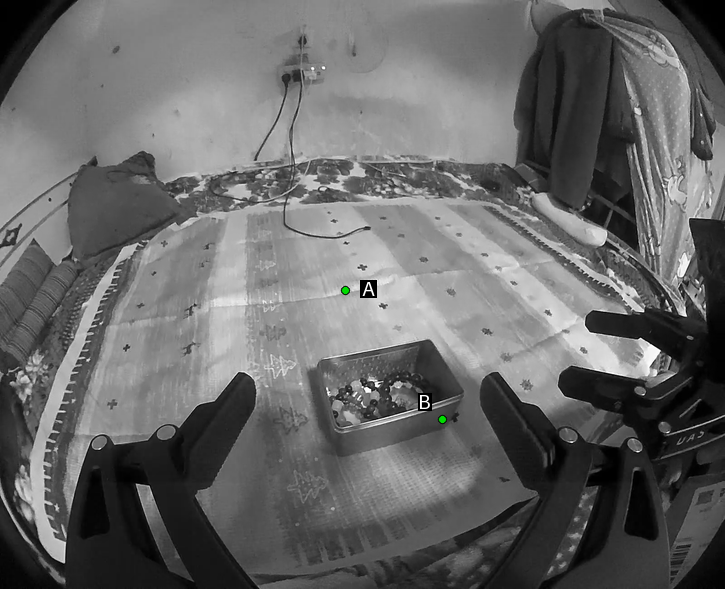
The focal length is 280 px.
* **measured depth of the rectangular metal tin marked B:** 28.6 centimetres.
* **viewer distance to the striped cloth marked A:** 50.6 centimetres.
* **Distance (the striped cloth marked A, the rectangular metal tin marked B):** 29.5 centimetres.
